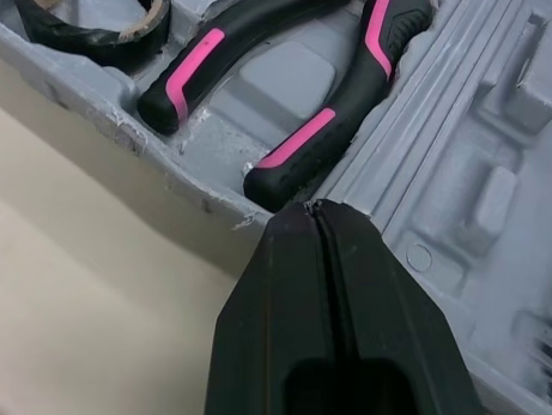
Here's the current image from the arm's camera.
Operator: What's the straight distance from the surface at column 101, row 288 over to the surface at column 152, row 43? (in metres) Leave out the unit.
Robot: 0.070
Operator: Any idea how far the surface at column 471, row 78 is from the surface at column 123, row 71? (in metres) Leave out the unit.
Robot: 0.110
Operator: Give me the depth of the surface at column 414, row 84. (in metres) Leave out the unit.
Robot: 0.145
Operator: Length of the straight line joining the surface at column 174, row 104 and the surface at column 392, row 125? (in metres) Leave out the unit.
Robot: 0.062
Operator: Range to the surface at column 101, row 288? (in metres) Leave out the unit.
Robot: 0.120
